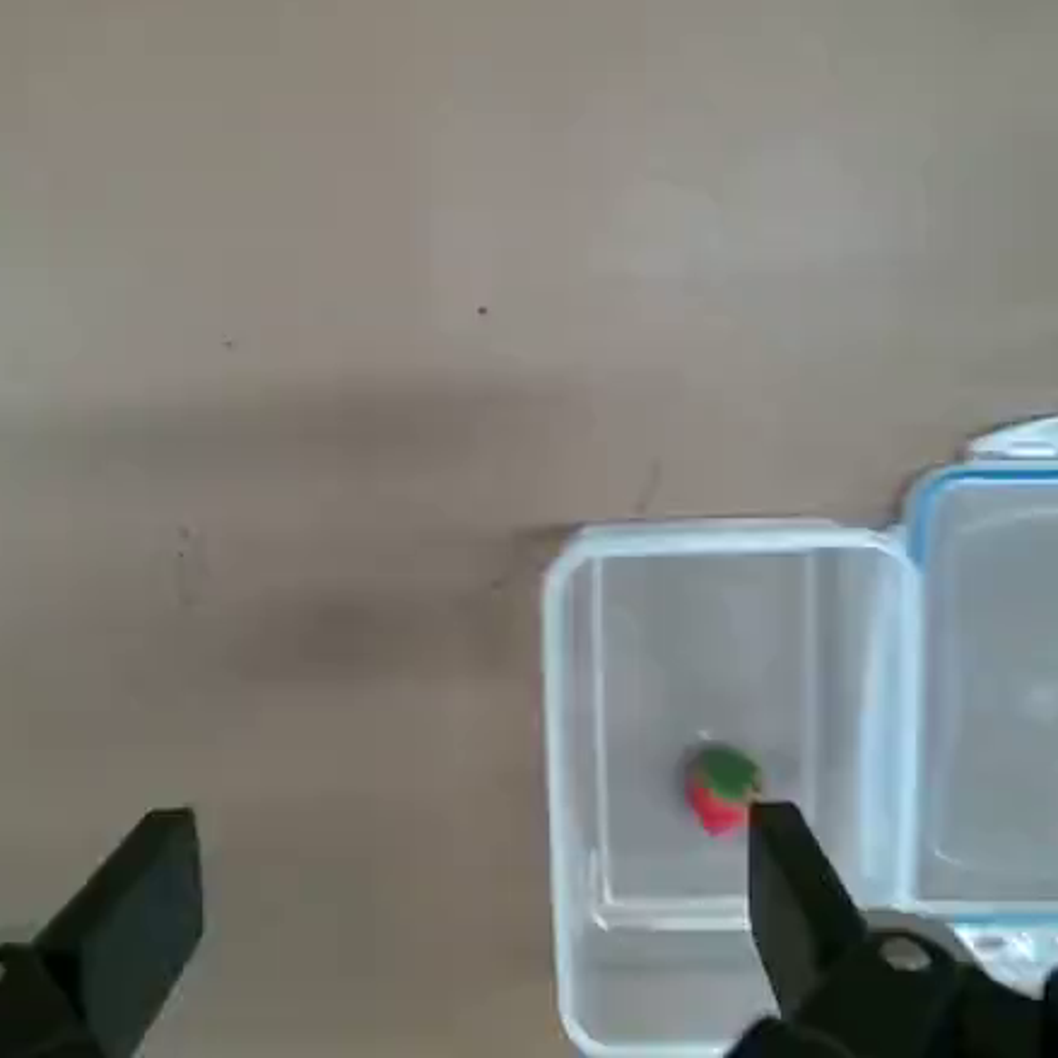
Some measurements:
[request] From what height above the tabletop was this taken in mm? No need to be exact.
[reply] The camera is at 388 mm.
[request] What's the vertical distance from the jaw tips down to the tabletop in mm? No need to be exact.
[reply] I'd estimate 243 mm.
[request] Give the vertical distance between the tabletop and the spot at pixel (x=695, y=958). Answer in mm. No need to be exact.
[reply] Its height is 16 mm.
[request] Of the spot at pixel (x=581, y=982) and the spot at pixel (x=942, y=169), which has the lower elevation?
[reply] The spot at pixel (x=942, y=169) is lower.
